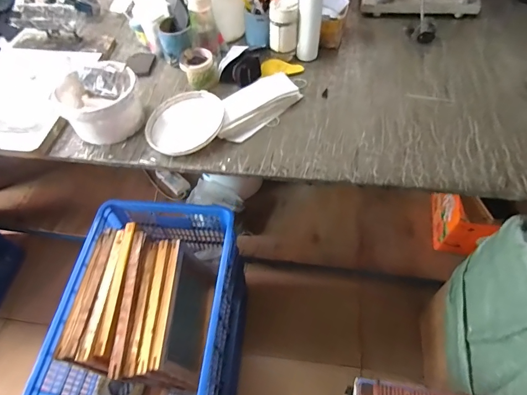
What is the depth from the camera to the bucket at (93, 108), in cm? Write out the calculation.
Edges: (52, 101), (141, 101)
Physical size parallel to the image plane ≈ 23.7 cm
Apparent size = 141 - 52 = 89 px
Focal length ≈ 350 px
Depth = focal length * physical size / apparent size = 350 * 23.7 / 89 = 93.2 cm
